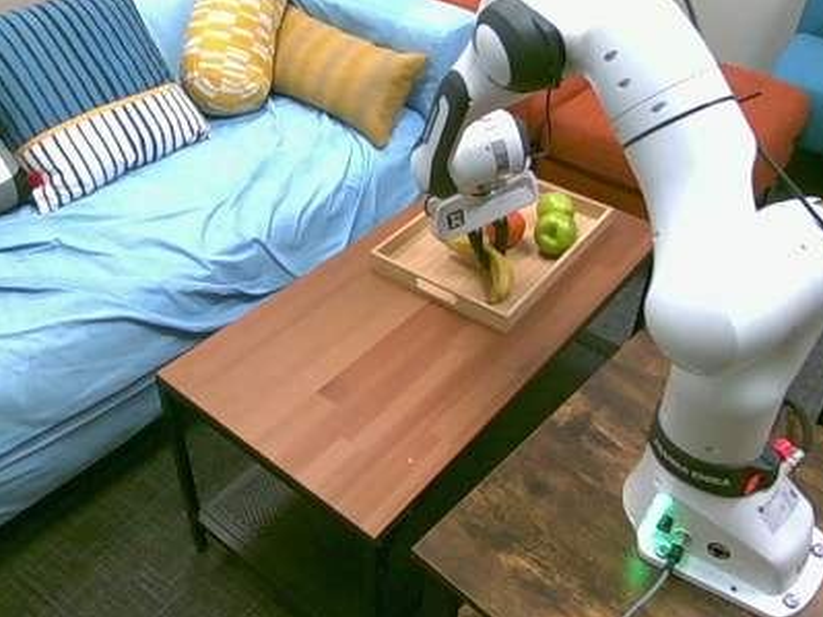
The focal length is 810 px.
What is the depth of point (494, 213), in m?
1.377
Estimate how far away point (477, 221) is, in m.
1.369
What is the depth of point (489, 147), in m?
1.183
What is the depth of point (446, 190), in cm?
117.9
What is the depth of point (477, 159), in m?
1.178
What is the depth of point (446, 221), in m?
1.343
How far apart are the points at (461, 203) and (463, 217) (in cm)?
2.8
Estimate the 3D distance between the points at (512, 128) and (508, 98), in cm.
17.0
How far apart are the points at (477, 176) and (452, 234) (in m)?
0.193
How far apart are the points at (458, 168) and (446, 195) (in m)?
0.049
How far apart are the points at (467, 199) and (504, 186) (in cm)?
7.3
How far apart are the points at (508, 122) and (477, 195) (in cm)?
17.6
